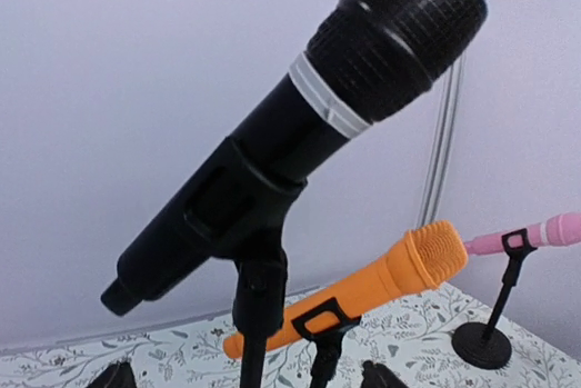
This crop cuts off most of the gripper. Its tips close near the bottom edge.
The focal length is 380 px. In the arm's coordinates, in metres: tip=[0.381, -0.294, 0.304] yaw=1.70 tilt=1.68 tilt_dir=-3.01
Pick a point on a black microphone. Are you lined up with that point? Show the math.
Black microphone: at (393, 36)
Spot straight below the gripper: below the picture
Error right in the picture: about 0.035 m
Error up in the picture: about 0.041 m
Picture right, in the arm's axes = (cos(yaw), sin(yaw)) = (cos(1.70), sin(1.70)) = (-0.129, 0.992)
Picture up, in the arm's axes = (-sin(yaw), cos(yaw)) = (-0.992, -0.129)
Move = error right * picture right + error up * picture up = 0.035 * (-0.129, 0.992) + 0.041 * (-0.992, -0.129) = (-0.045, 0.029) m
Target = tip + move = (0.381, -0.294) + (-0.045, 0.029) = (0.336, -0.265) m
Length of the move = sqrt((-0.045)^2 + 0.029^2) = 0.054 m
Lined up (within 0.02 m)? 0.054 >= 0.02, so no
